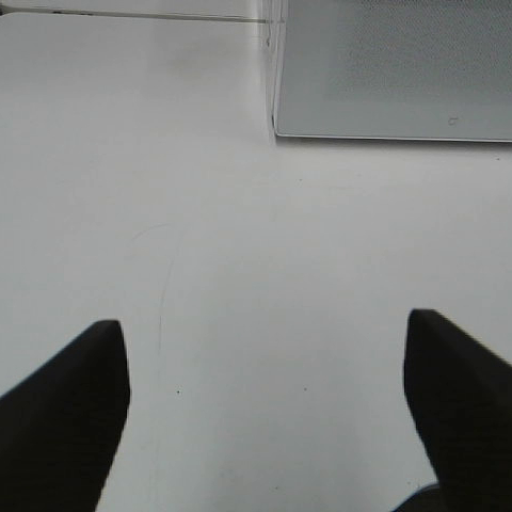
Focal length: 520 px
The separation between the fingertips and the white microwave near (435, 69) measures 393 mm.
